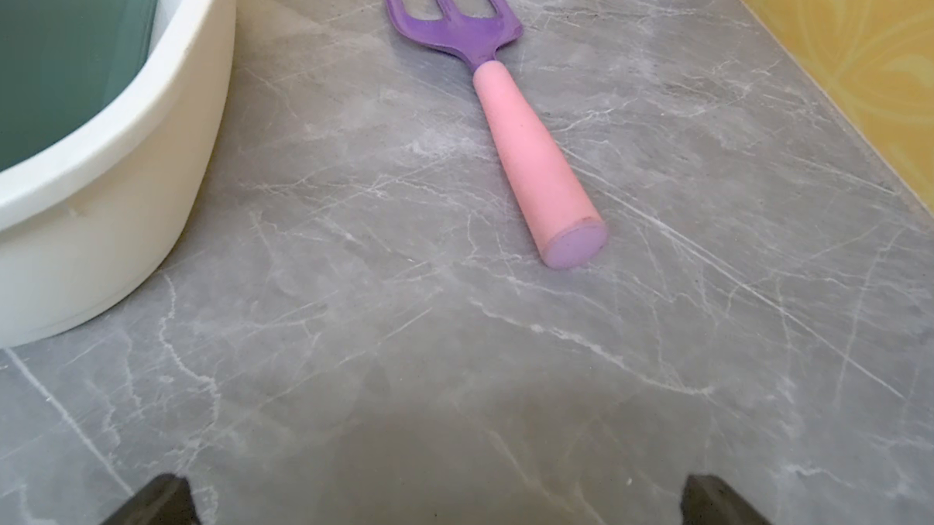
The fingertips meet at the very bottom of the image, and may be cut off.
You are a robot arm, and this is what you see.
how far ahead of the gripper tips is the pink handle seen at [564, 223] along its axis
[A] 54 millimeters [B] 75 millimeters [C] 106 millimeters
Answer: [C]
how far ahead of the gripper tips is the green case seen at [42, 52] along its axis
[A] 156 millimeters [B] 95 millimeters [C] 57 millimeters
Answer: [A]
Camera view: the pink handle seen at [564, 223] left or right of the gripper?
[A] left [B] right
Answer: [B]
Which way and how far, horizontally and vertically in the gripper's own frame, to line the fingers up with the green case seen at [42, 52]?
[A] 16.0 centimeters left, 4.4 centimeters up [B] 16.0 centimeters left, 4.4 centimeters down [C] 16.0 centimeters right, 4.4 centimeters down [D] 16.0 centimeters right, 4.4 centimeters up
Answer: [A]
